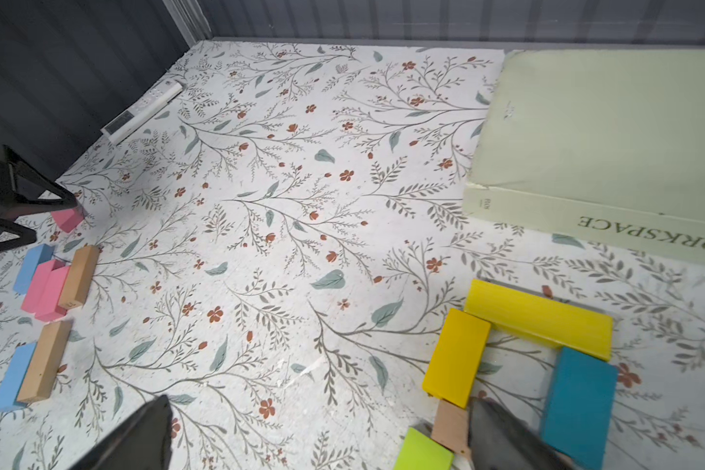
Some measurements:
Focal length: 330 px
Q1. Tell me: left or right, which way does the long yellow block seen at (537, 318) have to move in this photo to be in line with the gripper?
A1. Left

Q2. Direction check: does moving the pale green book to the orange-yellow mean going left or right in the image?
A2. Left

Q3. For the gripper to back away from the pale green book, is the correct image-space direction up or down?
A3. Down

